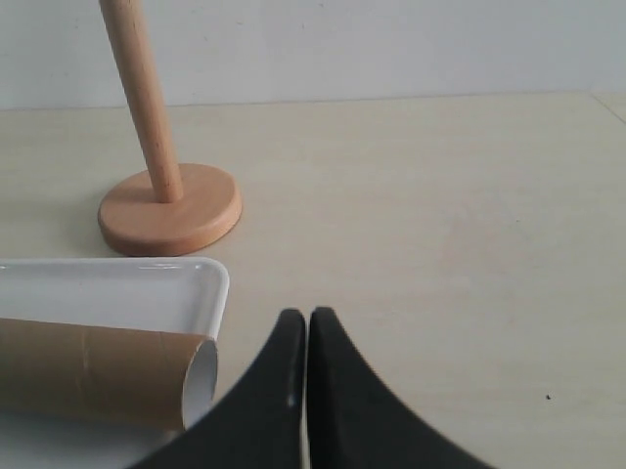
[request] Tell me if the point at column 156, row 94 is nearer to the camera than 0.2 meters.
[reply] No
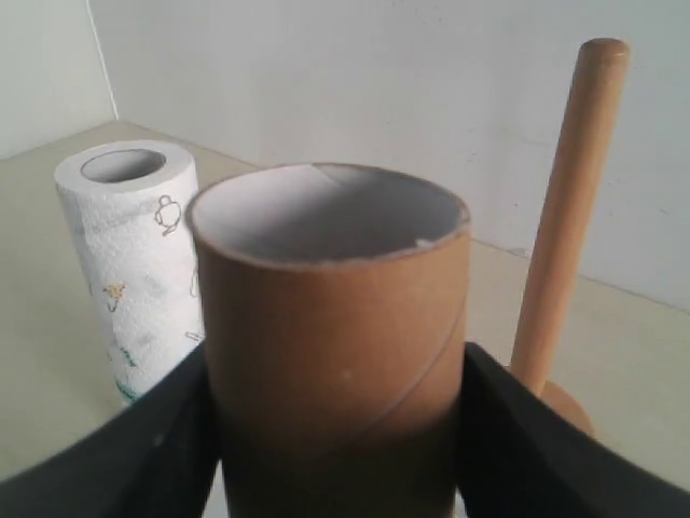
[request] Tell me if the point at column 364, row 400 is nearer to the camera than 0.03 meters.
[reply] No
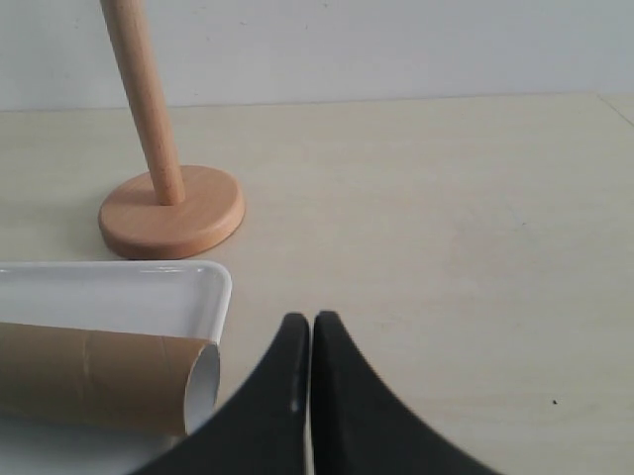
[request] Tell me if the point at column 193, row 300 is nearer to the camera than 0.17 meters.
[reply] No
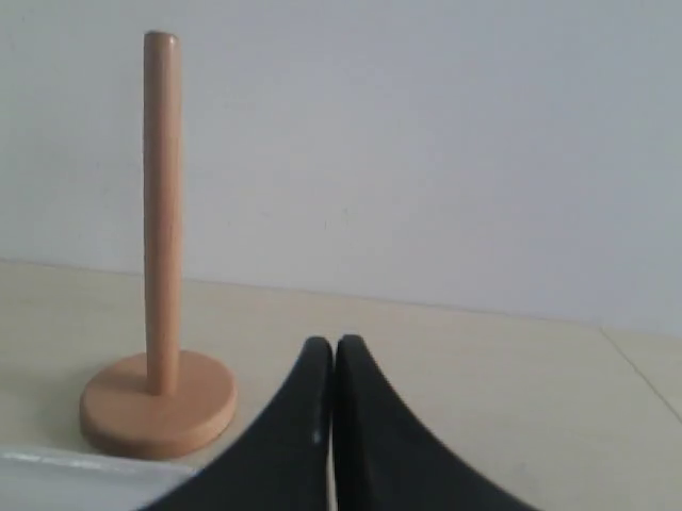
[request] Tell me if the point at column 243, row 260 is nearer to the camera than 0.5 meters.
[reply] No
